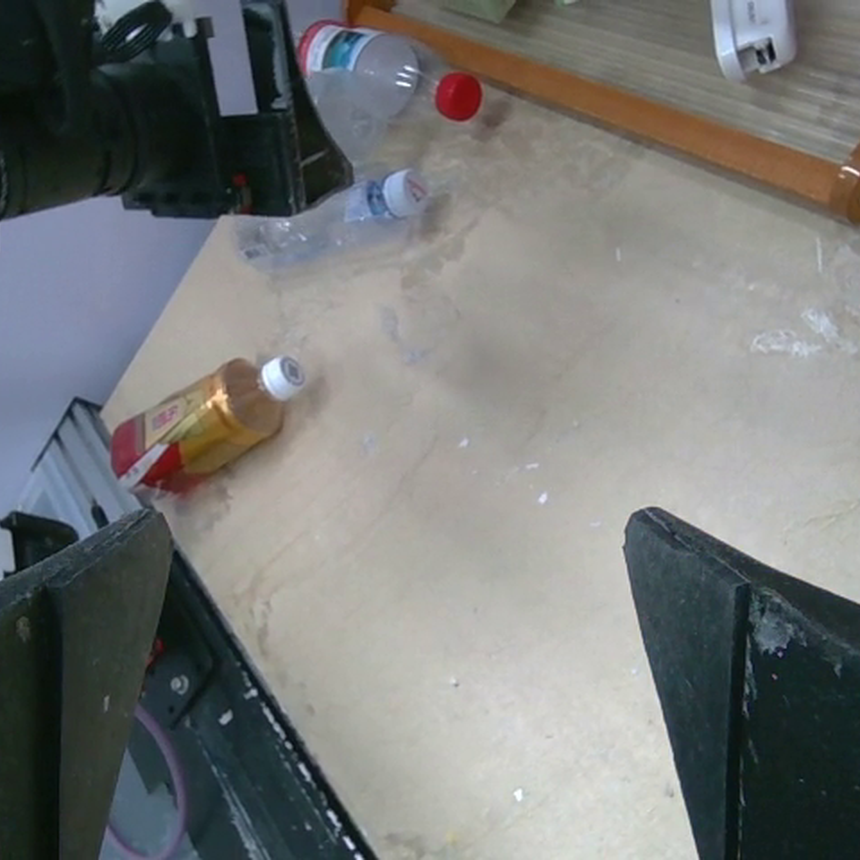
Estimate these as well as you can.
**Question:** Does the red cap at (459, 90) appear to the left or to the right of the yellow bottle in the frame?
**Answer:** Right

**Question:** Is the yellow bottle too wide to grasp if the fingers open to 9.8 cm? Reply YES or NO.
**Answer:** NO

**Question:** Which direction in the image, down or up, should the yellow bottle be moved toward the red cap at (459, 90)?
**Answer:** Up

